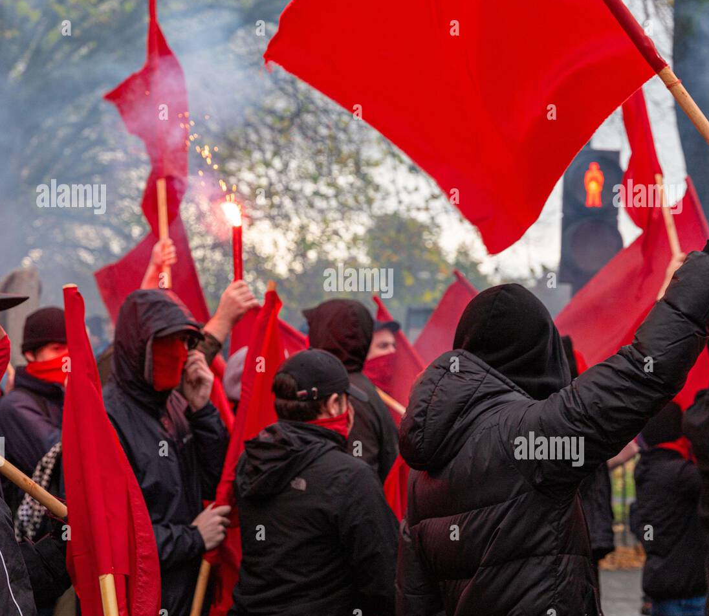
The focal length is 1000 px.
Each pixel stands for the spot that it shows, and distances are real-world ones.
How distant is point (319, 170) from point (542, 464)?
13.0m

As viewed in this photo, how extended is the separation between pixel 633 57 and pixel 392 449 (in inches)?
88.8

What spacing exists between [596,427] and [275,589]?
64.0 inches

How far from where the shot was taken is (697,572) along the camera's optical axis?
5005 mm

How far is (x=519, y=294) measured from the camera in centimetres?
255

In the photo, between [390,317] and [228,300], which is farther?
[390,317]

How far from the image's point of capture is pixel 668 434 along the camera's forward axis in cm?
528

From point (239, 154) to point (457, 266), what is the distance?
791cm

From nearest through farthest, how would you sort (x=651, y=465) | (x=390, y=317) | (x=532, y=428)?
(x=532, y=428)
(x=651, y=465)
(x=390, y=317)

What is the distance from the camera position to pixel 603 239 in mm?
9079

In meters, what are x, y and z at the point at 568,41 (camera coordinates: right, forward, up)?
(0.70, 3.26, 0.87)

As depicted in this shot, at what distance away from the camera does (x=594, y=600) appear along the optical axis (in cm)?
245

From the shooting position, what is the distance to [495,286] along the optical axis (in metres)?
2.63

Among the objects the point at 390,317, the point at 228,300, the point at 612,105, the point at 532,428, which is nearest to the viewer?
the point at 532,428

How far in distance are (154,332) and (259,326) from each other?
0.55 meters

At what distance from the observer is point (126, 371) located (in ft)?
12.9

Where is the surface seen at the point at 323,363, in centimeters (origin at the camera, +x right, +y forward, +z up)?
(-11, 370, -21)

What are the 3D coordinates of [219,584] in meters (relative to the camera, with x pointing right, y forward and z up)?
(-0.56, 4.10, -1.14)

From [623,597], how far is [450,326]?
155 inches

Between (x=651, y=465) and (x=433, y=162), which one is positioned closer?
(x=433, y=162)

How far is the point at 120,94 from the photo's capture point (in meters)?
5.64

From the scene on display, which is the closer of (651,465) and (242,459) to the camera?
(242,459)

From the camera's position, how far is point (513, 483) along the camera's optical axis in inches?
93.8
